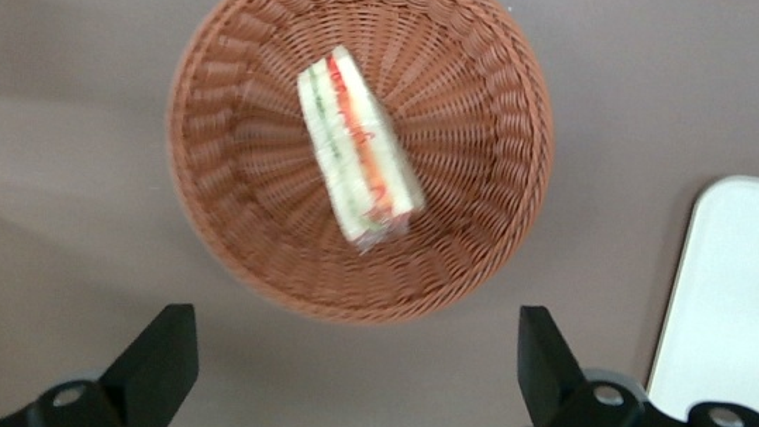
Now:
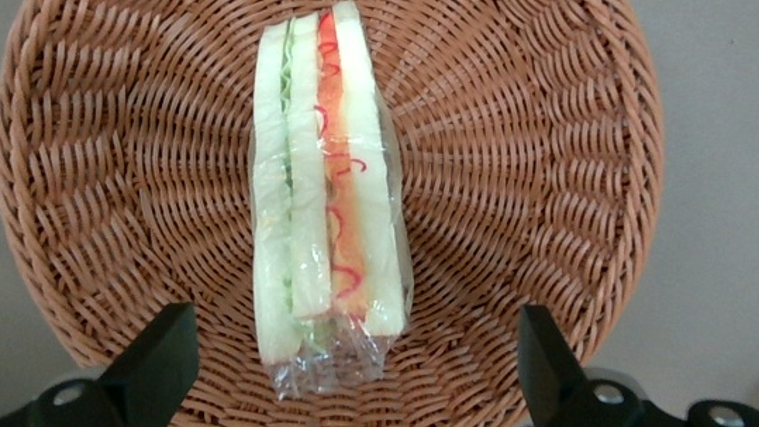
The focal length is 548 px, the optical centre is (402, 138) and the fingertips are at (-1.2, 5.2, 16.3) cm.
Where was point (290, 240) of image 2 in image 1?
[345, 182]
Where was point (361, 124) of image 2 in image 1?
[365, 113]
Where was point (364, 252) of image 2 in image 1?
[382, 177]
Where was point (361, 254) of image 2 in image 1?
[381, 178]
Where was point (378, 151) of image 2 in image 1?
[377, 125]
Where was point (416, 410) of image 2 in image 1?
[451, 269]
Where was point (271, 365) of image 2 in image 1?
[353, 240]
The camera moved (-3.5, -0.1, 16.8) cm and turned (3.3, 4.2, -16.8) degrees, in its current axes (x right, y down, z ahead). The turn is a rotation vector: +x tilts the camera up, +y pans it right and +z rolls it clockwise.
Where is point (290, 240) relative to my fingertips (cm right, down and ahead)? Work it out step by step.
Same point in image 1: (345, 182)
Lens distortion: small
Without the rotation = (345, 182) rotated by (-3.3, -4.2, 16.8) degrees = (289, 190)
Disparity in y = 190 - 240 = -50 px
Pixels from centre = 190 - 138 = 52 px
Depth = (focal length * move down - pixels from centre * move ahead) / disparity = (548 * (-0.1) - 52 * 16.8) / (-50) = (-54.8 - 873.6) / (-50) = -928.4 / (-50) = 18.6 cm
Right of the camera = (x - centre x) * depth / focal length = (290 - 402) * 18.6 / 548 = -3.8 cm
Down from the camera = (y - centre y) * depth / focal length = (240 - 138) * 18.6 / 548 = 3.5 cm
From the fingertips = (right, down, depth) - fingertips = (-3.8, 3.5, 18.6) - (-1.2, 5.2, 16.3) = (-2.6, -1.7, 2.3) cm
Between the fingers? no
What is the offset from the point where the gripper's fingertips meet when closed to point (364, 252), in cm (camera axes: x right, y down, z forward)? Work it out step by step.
Same point in image 1: (382, 177)
Lens distortion: small
Without the rotation = (382, 177) rotated by (-3.3, -4.2, 16.8) degrees = (327, 195)
Disparity in y = 195 - 252 = -57 px
Pixels from centre = 195 - 138 = 57 px
Depth = (focal length * move down - pixels from centre * move ahead) / disparity = (548 * (-0.1) - 57 * 16.8) / (-57) = (-54.8 - 957.6) / (-57) = -1012.4 / (-57) = 17.8 cm
Right of the camera = (x - centre x) * depth / focal length = (364 - 402) * 17.8 / 548 = -1.2 cm
Down from the camera = (y - centre y) * depth / focal length = (252 - 138) * 17.8 / 548 = 3.7 cm
From the fingertips = (right, down, depth) - fingertips = (-1.2, 3.7, 17.8) - (-1.2, 5.2, 16.3) = (0.0, -1.5, 1.5) cm
Between the fingers? no
